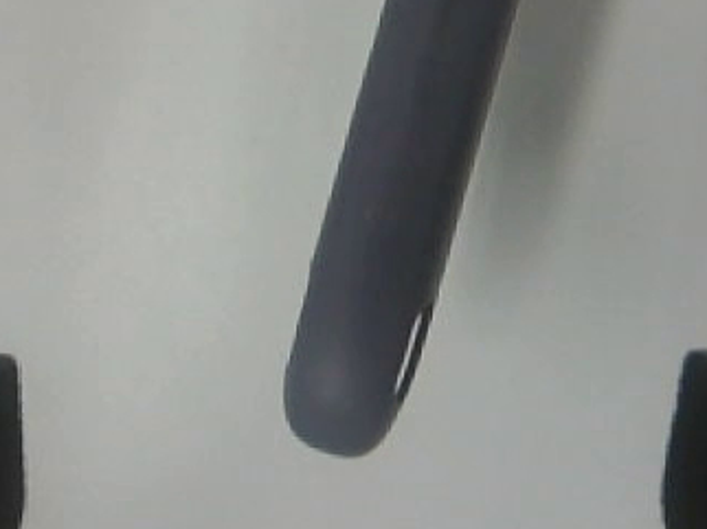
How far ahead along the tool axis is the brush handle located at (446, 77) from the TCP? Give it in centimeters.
11.2 centimeters

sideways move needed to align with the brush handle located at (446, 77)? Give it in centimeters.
2.3 centimeters to the right

